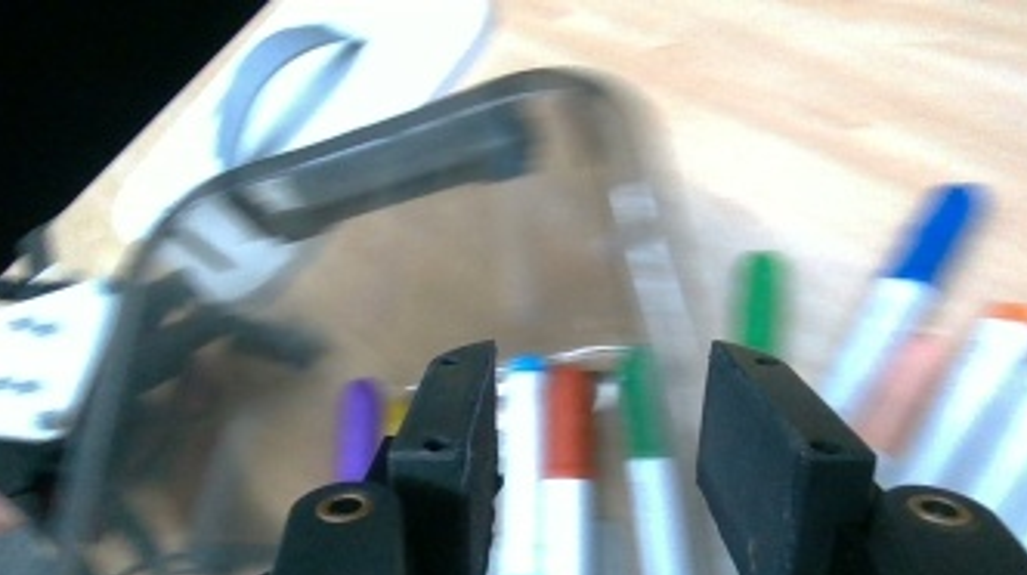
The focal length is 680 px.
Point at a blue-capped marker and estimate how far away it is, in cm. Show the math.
Location: (898, 307)
Edge pixels: (875, 280), (927, 313)
Size in pixels = √((927 - 875)² + (313 - 280)²) = 62 px
True size ≈ 2.1 cm
Depth = focal length × true size / size in pixels = 680 × 2.1 / 62 = 23.0 cm
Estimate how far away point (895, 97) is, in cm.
28.1
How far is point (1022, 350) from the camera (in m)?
0.216
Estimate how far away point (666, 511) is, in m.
0.230
